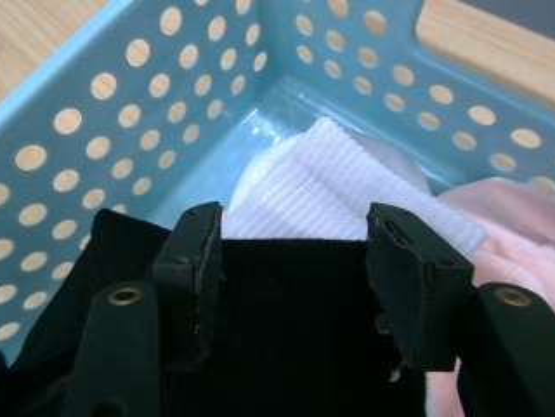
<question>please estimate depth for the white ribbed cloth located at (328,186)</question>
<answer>Roughly 13.6 cm.</answer>
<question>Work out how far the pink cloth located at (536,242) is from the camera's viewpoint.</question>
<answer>Roughly 13.1 cm.</answer>
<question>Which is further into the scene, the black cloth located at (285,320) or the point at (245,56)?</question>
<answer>The point at (245,56).</answer>
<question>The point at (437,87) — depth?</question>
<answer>Roughly 13.2 cm.</answer>
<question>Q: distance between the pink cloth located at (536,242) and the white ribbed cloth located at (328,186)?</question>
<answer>Roughly 7.3 cm.</answer>
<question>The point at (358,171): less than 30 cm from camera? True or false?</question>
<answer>True.</answer>
